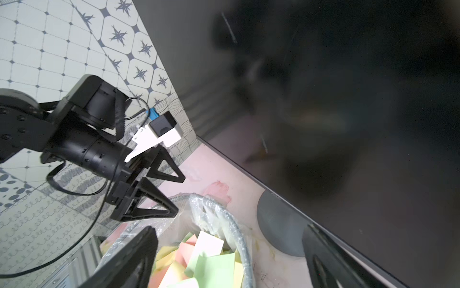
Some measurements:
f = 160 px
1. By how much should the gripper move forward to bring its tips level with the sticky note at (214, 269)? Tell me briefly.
9.1 cm ahead.
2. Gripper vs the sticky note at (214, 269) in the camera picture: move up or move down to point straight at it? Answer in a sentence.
It's down.
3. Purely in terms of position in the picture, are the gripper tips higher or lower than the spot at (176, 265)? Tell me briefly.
In the picture, the gripper tips appear higher than the spot at (176, 265).
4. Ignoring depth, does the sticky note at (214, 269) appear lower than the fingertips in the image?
Yes.
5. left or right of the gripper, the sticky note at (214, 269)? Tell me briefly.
Going by the photo, left.
